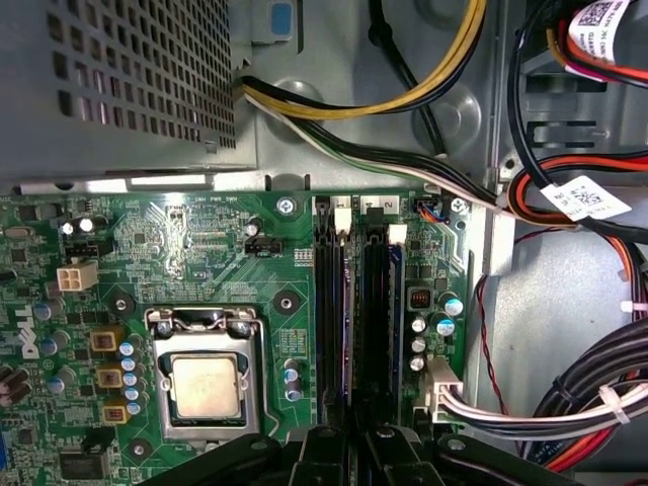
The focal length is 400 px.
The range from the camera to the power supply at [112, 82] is 6.0 cm.
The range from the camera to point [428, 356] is 18.0 cm.
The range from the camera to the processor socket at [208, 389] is 18.4 cm.
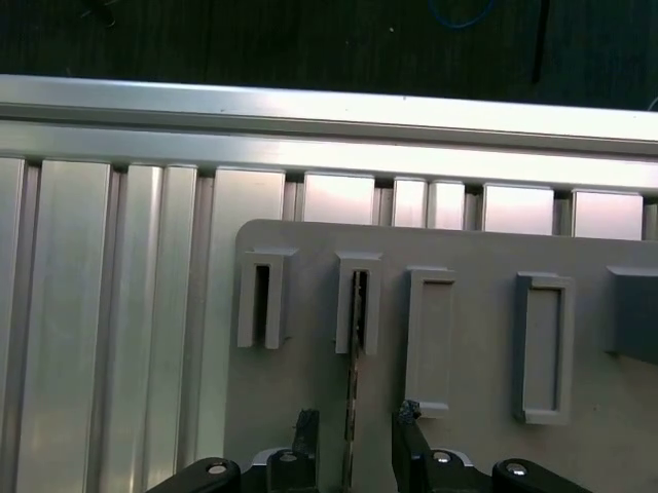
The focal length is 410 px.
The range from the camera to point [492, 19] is 103.2 cm.
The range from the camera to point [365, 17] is 103.0 cm.
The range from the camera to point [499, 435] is 16.9 cm.
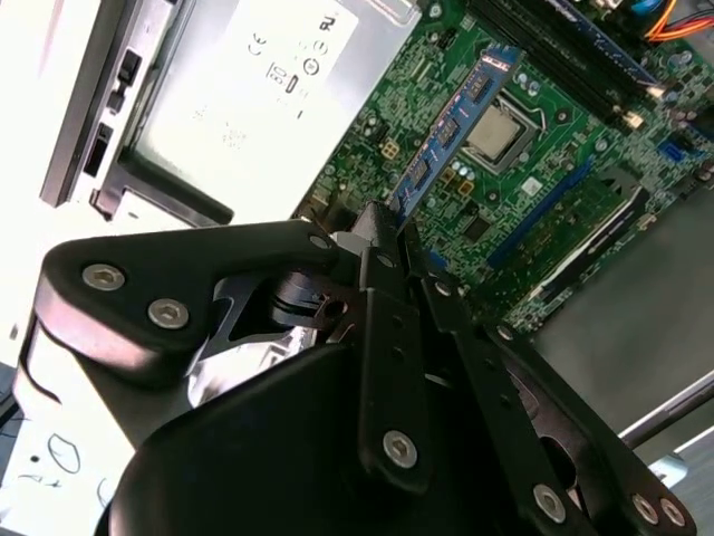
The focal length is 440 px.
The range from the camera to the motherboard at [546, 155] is 33.5 cm.
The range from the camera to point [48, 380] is 7.8 cm.
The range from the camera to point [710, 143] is 32.1 cm.
